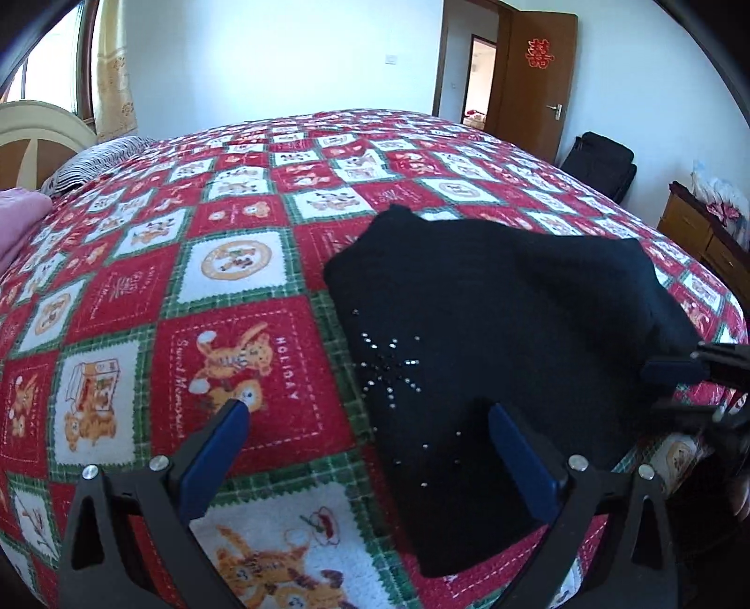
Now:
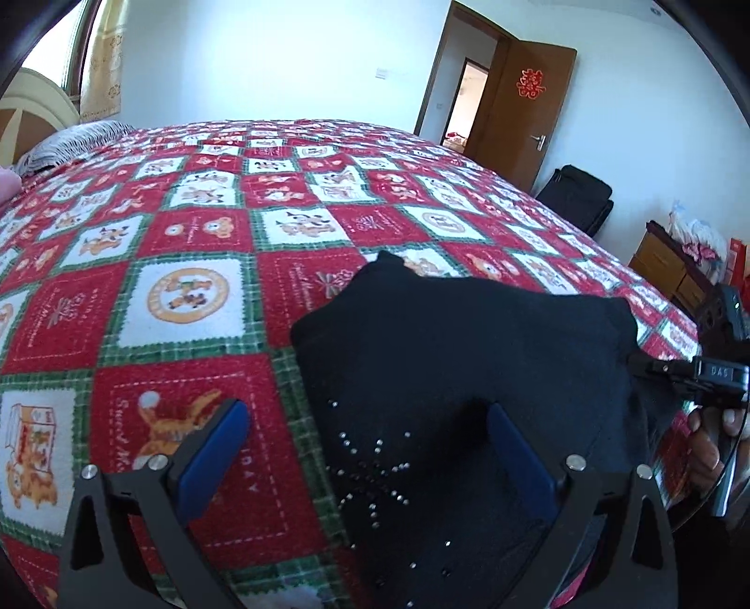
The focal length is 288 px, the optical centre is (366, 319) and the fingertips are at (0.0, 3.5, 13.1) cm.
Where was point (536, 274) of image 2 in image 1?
[550, 228]
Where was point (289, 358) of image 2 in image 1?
[325, 297]
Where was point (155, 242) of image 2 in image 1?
[201, 226]
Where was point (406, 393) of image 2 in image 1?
[420, 309]
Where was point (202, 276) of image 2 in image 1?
[247, 245]
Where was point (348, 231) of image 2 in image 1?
[371, 203]
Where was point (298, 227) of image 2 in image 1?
[327, 204]
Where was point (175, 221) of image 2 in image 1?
[216, 209]
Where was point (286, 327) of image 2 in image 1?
[321, 275]
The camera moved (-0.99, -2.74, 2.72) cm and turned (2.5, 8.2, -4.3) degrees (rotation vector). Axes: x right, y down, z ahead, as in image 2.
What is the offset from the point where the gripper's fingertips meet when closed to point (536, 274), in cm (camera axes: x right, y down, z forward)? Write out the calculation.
Same point in image 1: (550, 228)
Lens distortion: too large to triangulate
Depth ≈ 28.5 cm
Right of the camera ≈ 19.6 cm
Down from the camera ≈ -5.2 cm
From the fingertips = (right, down, depth) - fingertips = (19.6, -5.2, 28.5) - (0.0, 3.5, 13.1) = (19.6, -8.7, 15.4) cm
Between the fingers? no
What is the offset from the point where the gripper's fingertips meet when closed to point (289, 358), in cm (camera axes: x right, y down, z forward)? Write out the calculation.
Same point in image 1: (325, 297)
Lens distortion: small
Without the rotation = (325, 297) rotated by (-2.5, -8.2, 4.3) degrees = (283, 304)
Shift in y = 304 - 358 = -54 px
Pixels from centre = 304 - 319 = -15 px
Depth = (focal length * move down - pixels from centre * move ahead) / shift = (288 * (-2.74) - (-15) * 2.72) / (-54) = (-789.12 - (-40.8)) / (-54) = -748.32 / (-54) = 13.9 cm
Right of the camera = (x - centre x) * depth / focal length = (289 - 366) * 13.9 / 288 = -3.7 cm
Down from the camera = (y - centre y) * depth / focal length = (358 - 319) * 13.9 / 288 = 1.9 cm
From the fingertips = (right, down, depth) - fingertips = (-3.7, 1.9, 13.9) - (0.0, 3.5, 13.1) = (-3.7, -1.6, 0.8) cm
Between the fingers? maybe
